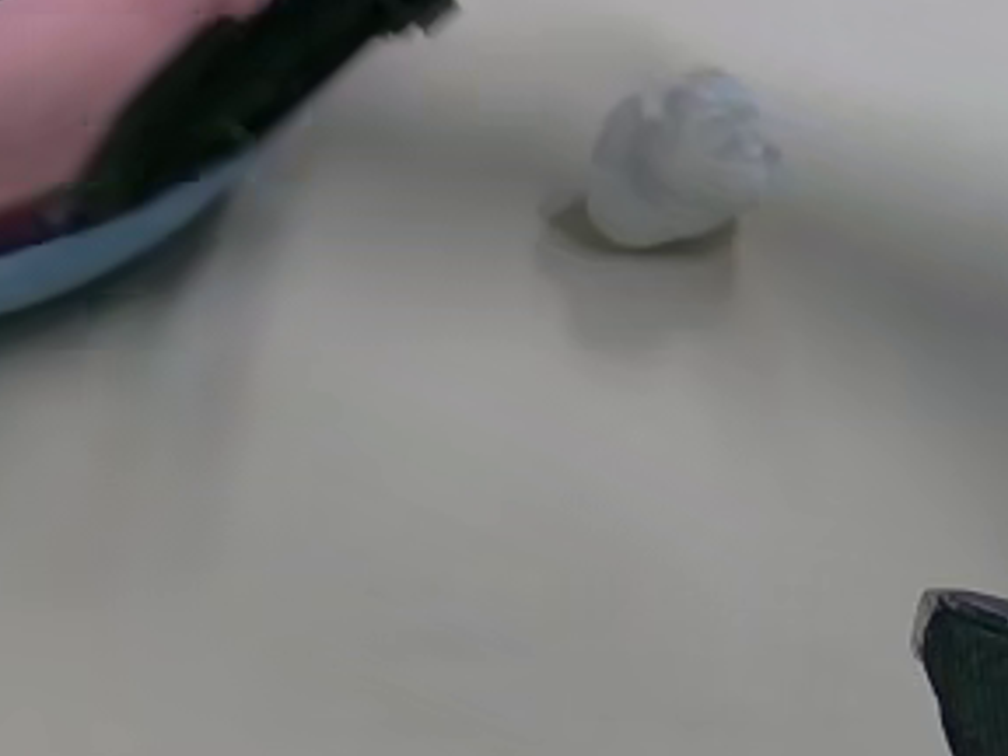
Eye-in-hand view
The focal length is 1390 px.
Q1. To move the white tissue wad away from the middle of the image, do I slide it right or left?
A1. right

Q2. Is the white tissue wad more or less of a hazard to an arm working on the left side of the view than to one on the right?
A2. less

